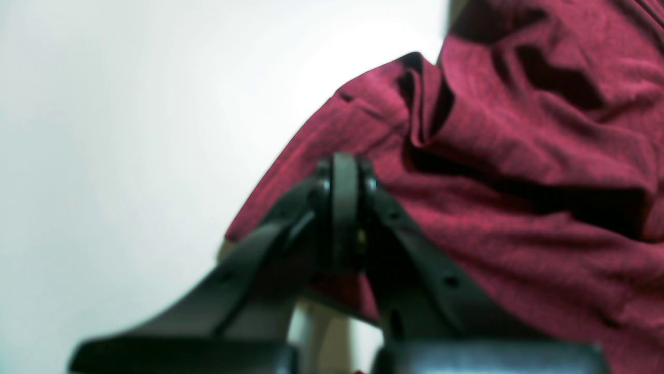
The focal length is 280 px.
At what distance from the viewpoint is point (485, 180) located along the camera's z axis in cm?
14.5

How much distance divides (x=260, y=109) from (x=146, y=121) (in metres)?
0.06

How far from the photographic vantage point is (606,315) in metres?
0.14

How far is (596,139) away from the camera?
0.15 metres

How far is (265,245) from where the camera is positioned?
7.2cm

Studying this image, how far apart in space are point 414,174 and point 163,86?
0.14 m

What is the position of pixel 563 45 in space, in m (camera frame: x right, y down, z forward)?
(0.125, -0.080, 0.154)

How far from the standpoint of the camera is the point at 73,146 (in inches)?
5.29

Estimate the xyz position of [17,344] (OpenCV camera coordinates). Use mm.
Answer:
(-138, 67, 117)

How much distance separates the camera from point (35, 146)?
13.2 centimetres

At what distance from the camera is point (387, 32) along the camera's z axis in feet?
0.55

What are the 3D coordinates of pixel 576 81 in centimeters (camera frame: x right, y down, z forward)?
(13.2, -6.0, 15.4)

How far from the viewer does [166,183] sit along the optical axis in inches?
5.41

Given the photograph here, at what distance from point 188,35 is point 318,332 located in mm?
170

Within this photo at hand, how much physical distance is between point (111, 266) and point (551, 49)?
0.25m

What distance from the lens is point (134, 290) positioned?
5.01 inches

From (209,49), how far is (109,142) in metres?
0.07

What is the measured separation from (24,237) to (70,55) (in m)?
0.09
